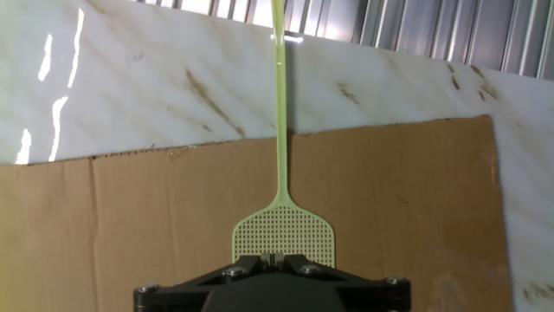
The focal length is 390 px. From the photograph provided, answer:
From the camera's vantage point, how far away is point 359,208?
419 millimetres

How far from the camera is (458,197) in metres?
0.418

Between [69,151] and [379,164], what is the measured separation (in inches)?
13.17

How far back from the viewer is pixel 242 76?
42.7cm

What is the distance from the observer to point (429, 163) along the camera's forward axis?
0.419 metres

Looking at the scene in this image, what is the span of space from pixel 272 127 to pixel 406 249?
0.193 m

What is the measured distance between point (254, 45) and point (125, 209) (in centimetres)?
22.4

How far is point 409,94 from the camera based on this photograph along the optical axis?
1.394ft

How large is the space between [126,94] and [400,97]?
0.297 m

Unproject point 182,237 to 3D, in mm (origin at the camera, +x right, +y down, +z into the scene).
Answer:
(-105, 91, 420)

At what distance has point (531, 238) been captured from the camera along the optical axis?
42.2 cm

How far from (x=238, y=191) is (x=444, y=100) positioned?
0.243 meters

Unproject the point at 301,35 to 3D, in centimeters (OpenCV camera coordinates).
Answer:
(2.4, -12.7, 42.7)

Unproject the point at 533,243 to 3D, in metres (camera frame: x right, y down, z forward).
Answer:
(0.273, 0.098, 0.422)

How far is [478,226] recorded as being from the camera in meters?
0.418

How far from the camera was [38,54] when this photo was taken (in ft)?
1.400

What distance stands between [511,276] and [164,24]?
1.516ft

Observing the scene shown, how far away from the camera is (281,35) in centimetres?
42.3
